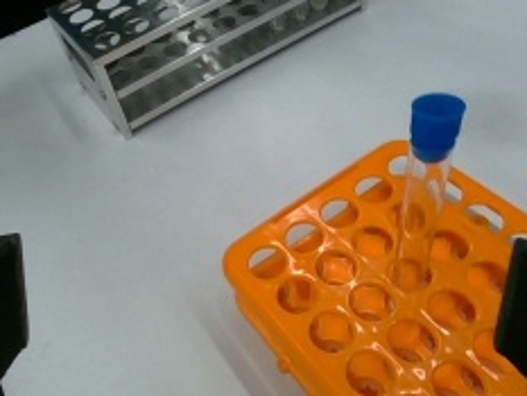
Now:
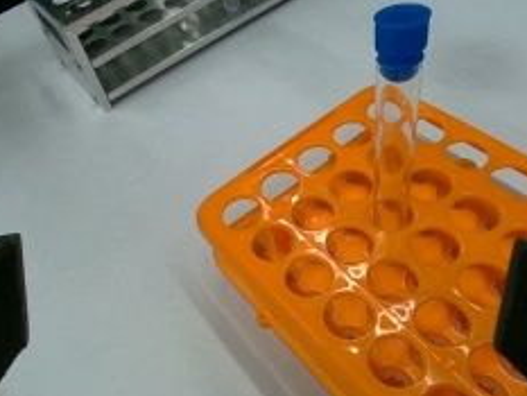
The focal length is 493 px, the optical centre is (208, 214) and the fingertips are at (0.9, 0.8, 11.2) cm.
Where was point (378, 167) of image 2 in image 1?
[401, 226]
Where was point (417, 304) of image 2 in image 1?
[435, 366]
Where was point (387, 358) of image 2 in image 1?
out of view
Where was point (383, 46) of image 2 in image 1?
[419, 133]
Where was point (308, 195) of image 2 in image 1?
[331, 249]
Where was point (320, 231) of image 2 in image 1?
[342, 286]
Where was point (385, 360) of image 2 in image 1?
out of view
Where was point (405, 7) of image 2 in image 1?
[441, 99]
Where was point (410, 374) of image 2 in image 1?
out of view
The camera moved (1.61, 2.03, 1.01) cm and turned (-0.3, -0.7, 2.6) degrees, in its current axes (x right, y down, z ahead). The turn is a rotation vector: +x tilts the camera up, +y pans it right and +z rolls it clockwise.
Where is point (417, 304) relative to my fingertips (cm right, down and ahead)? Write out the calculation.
Match in image 1: (435, 366)
Lens distortion: small
Corrected for the turn = (435, 366) rotated by (0.3, 0.7, -2.6) degrees = (449, 353)
Parallax in y = 353 - 304 = 49 px
Pixels from centre = 353 - 214 = 139 px
Depth = (focal length × move down - pixels from centre × move ahead) / parallax = (493 × 2.03 - 139 × 1.01) / 49 = (1000.79 - 140.39) / 49 = 860.4 / 49 = 17.6 cm
Right of the camera = (x - centre x) × depth / focal length = (417 - 208) × 17.6 / 493 = 7.5 cm
Down from the camera = (y - centre y) × depth / focal length = (304 - 214) × 17.6 / 493 = 3.2 cm
From the fingertips = (right, down, depth) - fingertips = (7.5, 3.2, 17.6) - (0.9, 0.8, 11.2) = (6.6, 2.4, 6.4) cm
Would closing now pinch that exact spot? no
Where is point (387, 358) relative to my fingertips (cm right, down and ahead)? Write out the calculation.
Match in image 1: out of view, so can't triangulate
Depth by eye ≈ 16.9 cm
Right of the camera = (x - centre x) × depth / focal length = (387 - 208) × 16.9 / 493 = 6.1 cm
Down from the camera = (y - centre y) × depth / focal length = (358 - 214) × 16.9 / 493 = 4.9 cm
From the fingertips = (right, down, depth) - fingertips = (6.1, 4.9, 16.9) - (0.9, 0.8, 11.2) = (5.2, 4.1, 5.7) cm
Would closing now pinch that exact spot? no
